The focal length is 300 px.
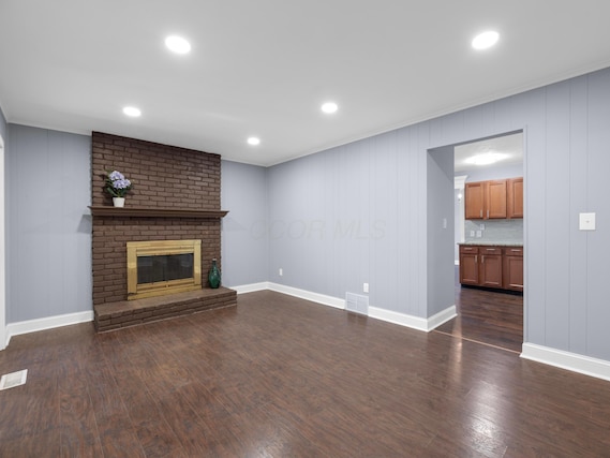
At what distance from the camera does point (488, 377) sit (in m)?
2.36

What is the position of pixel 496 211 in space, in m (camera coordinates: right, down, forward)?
(3.96, -0.35, 5.94)

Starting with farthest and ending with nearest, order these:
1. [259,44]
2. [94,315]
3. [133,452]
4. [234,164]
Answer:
1. [234,164]
2. [94,315]
3. [259,44]
4. [133,452]

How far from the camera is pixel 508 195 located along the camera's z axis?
228 inches

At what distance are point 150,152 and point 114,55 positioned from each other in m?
2.42

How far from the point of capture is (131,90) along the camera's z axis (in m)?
2.87

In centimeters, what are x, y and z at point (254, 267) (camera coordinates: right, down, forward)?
(-97, 75, 586)

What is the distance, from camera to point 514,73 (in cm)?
243

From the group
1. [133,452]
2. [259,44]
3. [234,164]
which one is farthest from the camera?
[234,164]

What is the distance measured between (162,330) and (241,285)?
6.84 feet

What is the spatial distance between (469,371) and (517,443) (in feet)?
2.78

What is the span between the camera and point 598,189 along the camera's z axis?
90.8 inches

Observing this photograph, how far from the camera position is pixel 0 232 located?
10.0 ft

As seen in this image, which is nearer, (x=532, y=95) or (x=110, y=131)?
(x=532, y=95)

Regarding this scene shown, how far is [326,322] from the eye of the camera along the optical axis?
3.86 meters

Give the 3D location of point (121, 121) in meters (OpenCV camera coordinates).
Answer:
(-2.21, -1.30, 3.70)

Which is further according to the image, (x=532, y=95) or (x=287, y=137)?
(x=287, y=137)

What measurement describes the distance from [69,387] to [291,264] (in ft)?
11.5

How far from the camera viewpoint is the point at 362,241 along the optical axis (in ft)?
13.8

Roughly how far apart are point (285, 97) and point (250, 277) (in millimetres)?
3704

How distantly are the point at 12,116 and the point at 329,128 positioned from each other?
3.65 m

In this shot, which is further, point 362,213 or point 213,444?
point 362,213

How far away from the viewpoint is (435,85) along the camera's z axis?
105 inches
